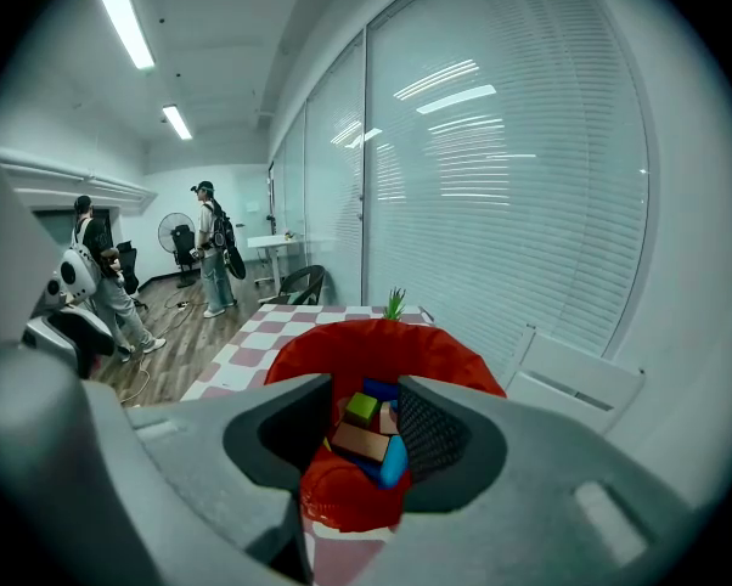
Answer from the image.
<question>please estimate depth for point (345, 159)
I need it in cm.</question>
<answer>Approximately 100.5 centimeters.</answer>
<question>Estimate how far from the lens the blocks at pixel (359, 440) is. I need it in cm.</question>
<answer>Approximately 17.1 centimeters.</answer>
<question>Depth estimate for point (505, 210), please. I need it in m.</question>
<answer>Approximately 0.419 meters.</answer>
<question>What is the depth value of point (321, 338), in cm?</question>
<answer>Approximately 19.9 centimeters.</answer>
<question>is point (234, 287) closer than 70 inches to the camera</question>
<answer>No.</answer>
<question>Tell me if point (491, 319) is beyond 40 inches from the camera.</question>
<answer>No.</answer>
